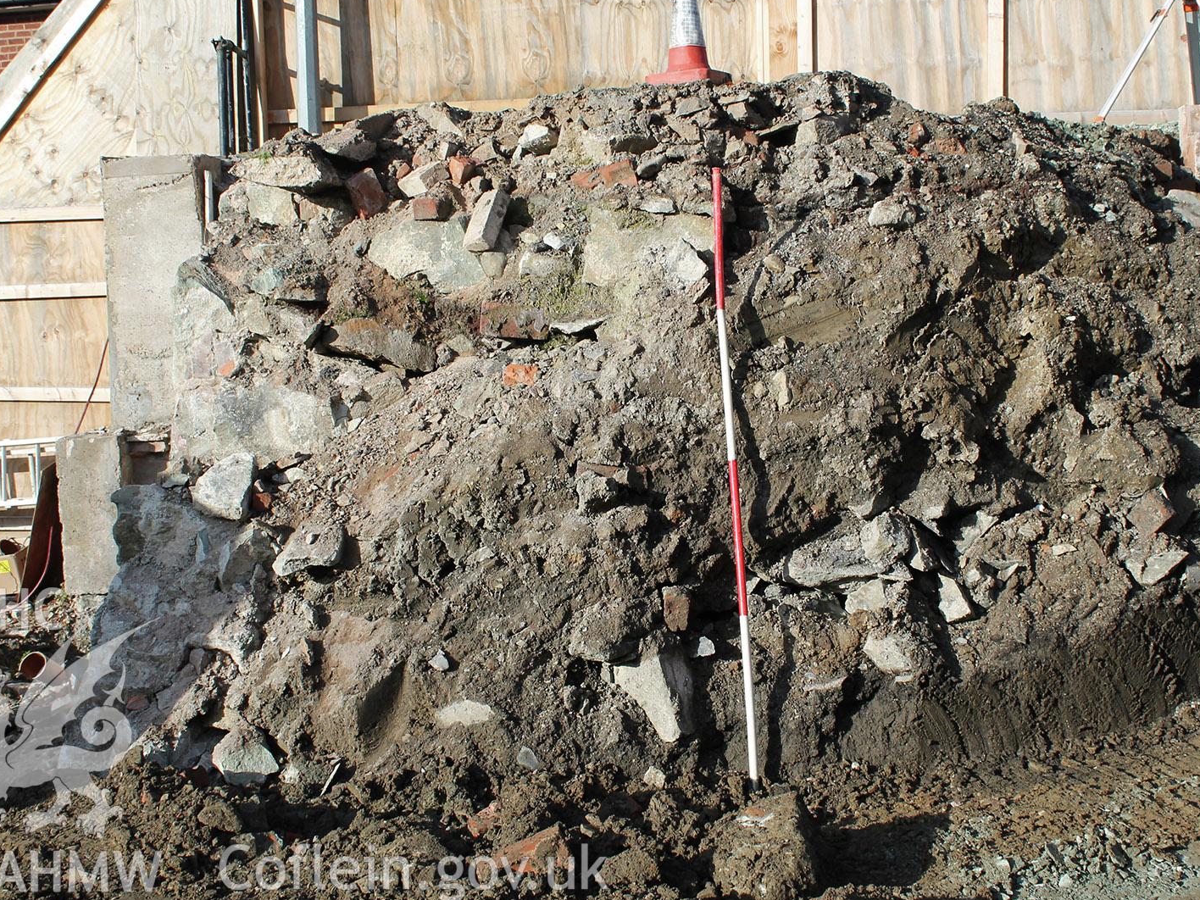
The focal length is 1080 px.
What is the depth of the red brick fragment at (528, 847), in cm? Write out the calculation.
Opposite edges: (501, 866), (564, 838)
Actual size ≈ 21.7 cm
Size in the image = √((564 - 501)² + (866 - 838)²) = 69 px
Depth = focal length · actual size / size in the image = 1080 · 21.7 / 69 = 339.7 cm
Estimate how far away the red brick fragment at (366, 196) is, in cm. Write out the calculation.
Opposite edges: (355, 173), (377, 213)
Actual size ≈ 22.4 cm
Size in the image = √((377 - 355)² + (213 - 173)²) = 46 px
Depth = focal length · actual size / size in the image = 1080 · 22.4 / 46 = 525.9 cm
